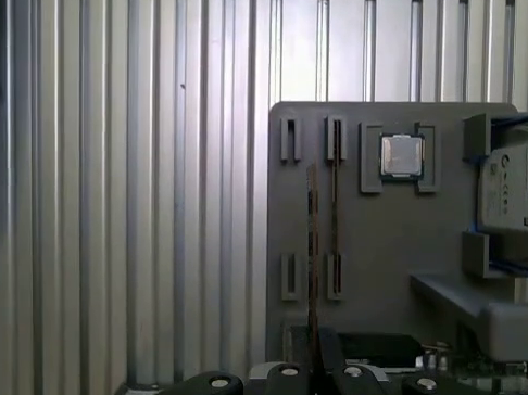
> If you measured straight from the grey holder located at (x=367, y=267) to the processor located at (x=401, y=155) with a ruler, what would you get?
95 mm
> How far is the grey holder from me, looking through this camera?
357 mm
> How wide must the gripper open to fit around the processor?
33 mm
